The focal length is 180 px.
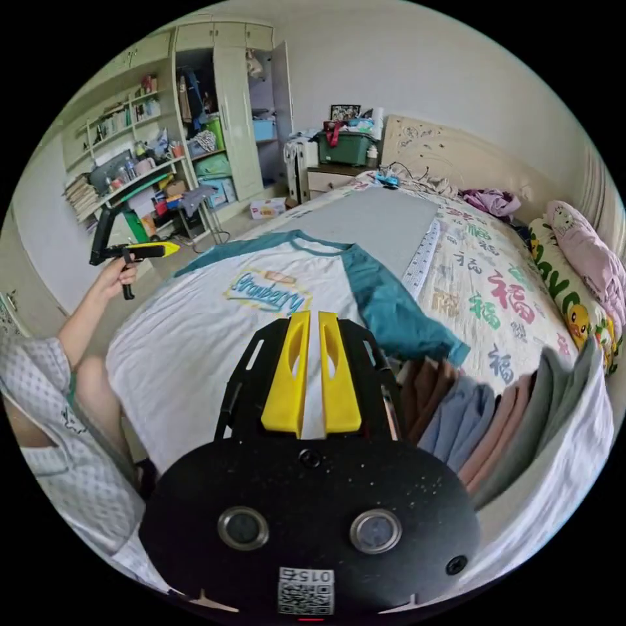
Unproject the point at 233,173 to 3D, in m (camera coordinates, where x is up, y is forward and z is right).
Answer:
(2.107, 2.056, -1.136)

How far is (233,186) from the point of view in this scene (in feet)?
7.472

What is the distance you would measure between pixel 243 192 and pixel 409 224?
270.5cm

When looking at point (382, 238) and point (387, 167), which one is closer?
point (382, 238)

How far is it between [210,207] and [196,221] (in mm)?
385

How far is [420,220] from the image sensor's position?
825 mm

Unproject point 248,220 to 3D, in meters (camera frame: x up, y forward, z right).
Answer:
(1.392, 2.350, -0.893)

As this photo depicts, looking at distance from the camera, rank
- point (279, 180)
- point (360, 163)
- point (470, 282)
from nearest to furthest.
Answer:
1. point (470, 282)
2. point (360, 163)
3. point (279, 180)

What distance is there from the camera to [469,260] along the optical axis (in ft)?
2.007

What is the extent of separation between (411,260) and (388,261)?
98 mm

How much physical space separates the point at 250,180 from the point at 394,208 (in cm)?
253.7

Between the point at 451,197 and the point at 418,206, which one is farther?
the point at 451,197

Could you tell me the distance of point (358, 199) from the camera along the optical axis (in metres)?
1.019

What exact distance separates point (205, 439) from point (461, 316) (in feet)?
2.313

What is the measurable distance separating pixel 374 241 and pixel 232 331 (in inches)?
23.70

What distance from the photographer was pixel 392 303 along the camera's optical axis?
0.439m

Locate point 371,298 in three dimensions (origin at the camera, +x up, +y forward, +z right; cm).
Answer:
(5.0, 45.3, 15.4)

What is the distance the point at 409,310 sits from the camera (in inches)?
16.50

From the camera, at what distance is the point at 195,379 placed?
35.4 cm

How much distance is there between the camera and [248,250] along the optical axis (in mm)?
666

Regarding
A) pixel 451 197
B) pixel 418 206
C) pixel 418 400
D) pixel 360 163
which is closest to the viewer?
pixel 418 400

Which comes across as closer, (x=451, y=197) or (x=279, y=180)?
(x=451, y=197)

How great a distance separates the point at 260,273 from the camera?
0.566 meters
